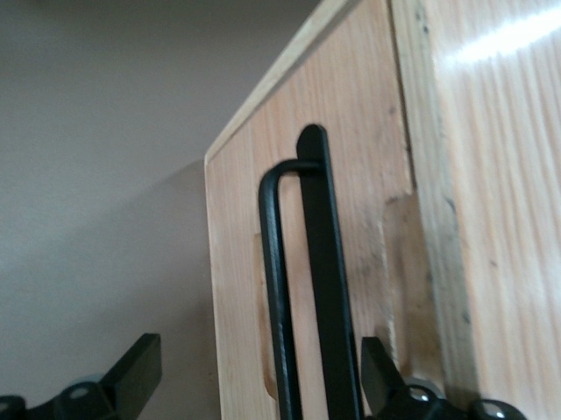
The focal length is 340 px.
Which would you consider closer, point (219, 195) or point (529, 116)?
point (529, 116)

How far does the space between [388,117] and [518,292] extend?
79 millimetres

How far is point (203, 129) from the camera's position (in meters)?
0.423

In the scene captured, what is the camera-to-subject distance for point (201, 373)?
384 mm

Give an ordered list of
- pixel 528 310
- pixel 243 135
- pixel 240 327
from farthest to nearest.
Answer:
1. pixel 240 327
2. pixel 243 135
3. pixel 528 310

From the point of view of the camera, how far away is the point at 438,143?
116 millimetres

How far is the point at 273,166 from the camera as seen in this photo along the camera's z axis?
173 mm

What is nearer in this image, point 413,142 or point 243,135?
point 413,142

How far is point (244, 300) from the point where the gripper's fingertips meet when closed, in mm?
146

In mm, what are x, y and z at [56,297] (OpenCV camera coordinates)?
(-224, 82, 334)

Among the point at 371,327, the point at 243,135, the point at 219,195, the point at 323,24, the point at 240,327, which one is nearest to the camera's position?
the point at 371,327

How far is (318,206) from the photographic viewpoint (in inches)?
7.11

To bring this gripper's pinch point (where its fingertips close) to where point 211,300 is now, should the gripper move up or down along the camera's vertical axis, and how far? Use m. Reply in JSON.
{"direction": "down", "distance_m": 0.049}

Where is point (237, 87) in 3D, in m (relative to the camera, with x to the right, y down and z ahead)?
(-0.061, -0.169, 0.448)

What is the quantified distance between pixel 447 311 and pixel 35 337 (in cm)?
36.7

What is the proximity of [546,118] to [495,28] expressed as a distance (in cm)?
3.8

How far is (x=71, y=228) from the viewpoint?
0.348 metres

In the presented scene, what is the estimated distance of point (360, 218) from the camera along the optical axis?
0.155m

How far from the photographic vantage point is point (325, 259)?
0.575ft

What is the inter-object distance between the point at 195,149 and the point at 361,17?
0.304 m

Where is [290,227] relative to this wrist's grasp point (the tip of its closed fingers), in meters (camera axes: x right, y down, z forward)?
(0.017, -0.044, 0.046)

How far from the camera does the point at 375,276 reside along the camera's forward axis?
0.147 metres

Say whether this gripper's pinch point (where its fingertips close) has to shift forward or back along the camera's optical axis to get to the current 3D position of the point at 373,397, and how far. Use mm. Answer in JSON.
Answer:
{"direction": "back", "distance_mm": 41}

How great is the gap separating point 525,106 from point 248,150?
0.651 feet

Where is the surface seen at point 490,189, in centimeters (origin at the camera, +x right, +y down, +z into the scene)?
(7.2, -0.9, 11.8)

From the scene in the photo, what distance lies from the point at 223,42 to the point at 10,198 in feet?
1.005

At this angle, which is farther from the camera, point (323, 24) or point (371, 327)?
point (323, 24)
